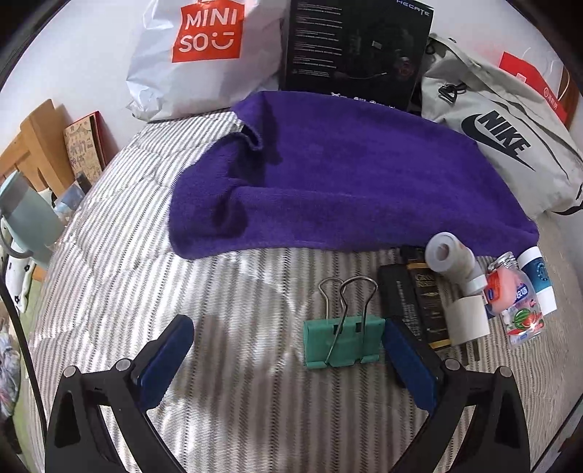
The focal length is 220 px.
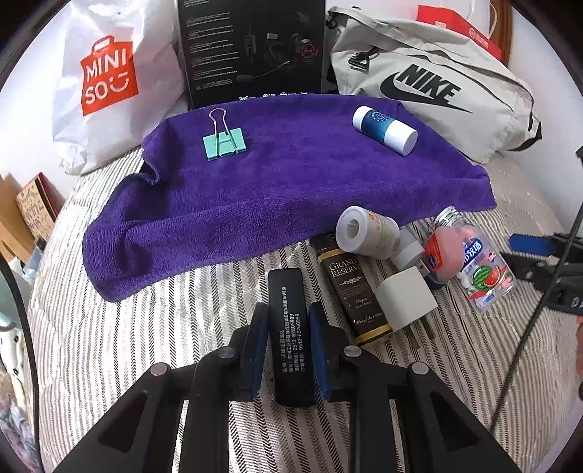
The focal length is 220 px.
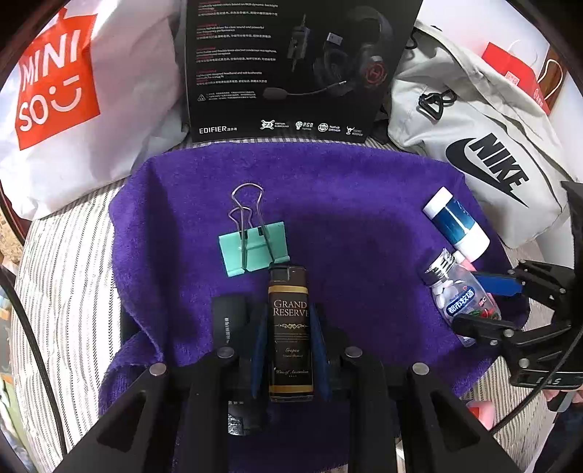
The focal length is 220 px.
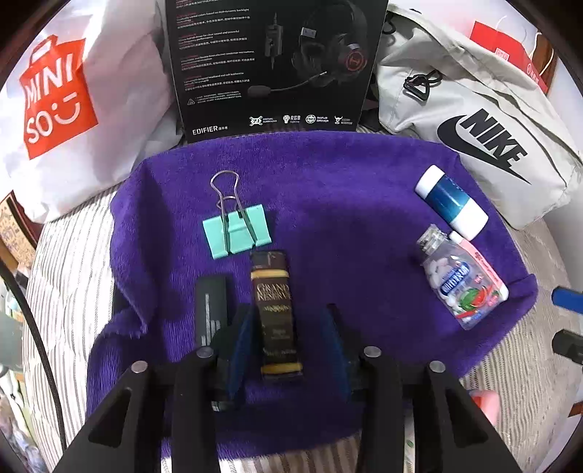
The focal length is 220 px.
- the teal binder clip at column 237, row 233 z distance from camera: 6 inches
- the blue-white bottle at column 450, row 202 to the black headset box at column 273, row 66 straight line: 8 inches
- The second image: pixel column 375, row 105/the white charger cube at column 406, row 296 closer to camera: the white charger cube at column 406, row 296
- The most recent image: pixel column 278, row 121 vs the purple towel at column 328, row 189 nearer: the purple towel at column 328, row 189
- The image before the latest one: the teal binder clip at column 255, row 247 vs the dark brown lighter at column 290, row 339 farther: the teal binder clip
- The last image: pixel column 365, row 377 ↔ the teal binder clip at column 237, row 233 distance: 4 inches
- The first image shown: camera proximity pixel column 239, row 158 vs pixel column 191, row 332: pixel column 191, row 332
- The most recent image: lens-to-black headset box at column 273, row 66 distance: 6 inches
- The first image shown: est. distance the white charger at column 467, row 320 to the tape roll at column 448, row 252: 2 inches
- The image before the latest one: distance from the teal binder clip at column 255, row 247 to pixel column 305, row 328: 2 inches
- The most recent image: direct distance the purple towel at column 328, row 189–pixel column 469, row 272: 5 inches
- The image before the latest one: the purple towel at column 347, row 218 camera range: 7 inches
